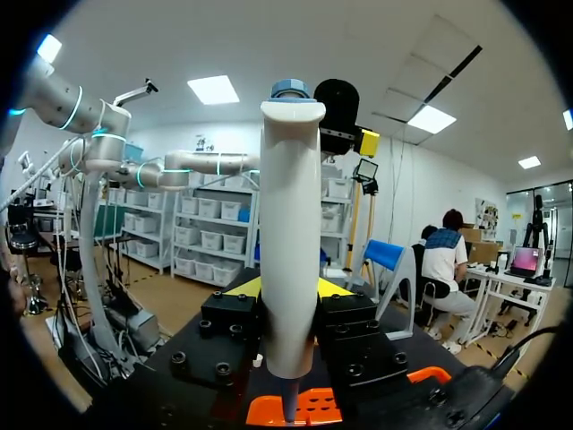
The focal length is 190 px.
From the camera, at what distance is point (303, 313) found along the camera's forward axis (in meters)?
0.071

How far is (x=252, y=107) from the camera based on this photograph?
2530 mm

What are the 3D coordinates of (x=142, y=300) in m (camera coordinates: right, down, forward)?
(-1.595, 0.975, 1.396)

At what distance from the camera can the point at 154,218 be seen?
8.770 ft

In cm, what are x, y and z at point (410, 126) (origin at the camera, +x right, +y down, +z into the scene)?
(185.4, -128.9, 228.7)

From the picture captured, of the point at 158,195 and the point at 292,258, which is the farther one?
the point at 158,195

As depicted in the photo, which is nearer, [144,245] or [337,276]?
[337,276]

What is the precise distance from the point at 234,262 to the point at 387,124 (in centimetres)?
307.0

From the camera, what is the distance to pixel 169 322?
1.241 metres

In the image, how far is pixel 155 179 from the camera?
674 mm

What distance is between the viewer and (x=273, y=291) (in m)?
0.070

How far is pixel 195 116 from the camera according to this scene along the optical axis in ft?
8.962

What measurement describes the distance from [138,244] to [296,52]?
138.20 inches

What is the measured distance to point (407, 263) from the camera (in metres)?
0.390

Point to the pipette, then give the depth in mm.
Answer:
(292, 259), 68 mm

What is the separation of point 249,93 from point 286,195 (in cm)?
267.7

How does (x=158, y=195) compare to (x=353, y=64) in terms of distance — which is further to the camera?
(x=158, y=195)

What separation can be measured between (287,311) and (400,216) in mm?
3184
